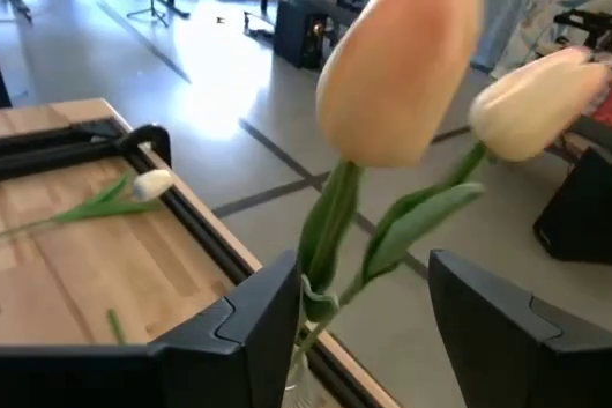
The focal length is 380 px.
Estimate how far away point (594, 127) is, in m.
2.150
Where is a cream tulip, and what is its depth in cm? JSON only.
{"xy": [529, 105], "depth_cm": 13.3}
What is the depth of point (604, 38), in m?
2.280
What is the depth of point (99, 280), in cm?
38.2
